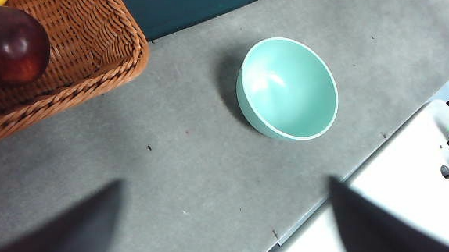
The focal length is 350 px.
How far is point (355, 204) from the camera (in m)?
0.098
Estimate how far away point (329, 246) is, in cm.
39.5
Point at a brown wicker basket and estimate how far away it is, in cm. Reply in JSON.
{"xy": [99, 50], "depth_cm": 35.2}
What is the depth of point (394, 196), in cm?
45.6
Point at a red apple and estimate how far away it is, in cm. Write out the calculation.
Pixel: (9, 41)
Endpoints: (10, 7), (10, 84)
Size in pixels = 84 − 7 = 77 px
True size ≈ 6.1 cm
Distance from the camera = focal length × true size / size in pixels = 350 × 6.1 / 77 = 27.7 cm
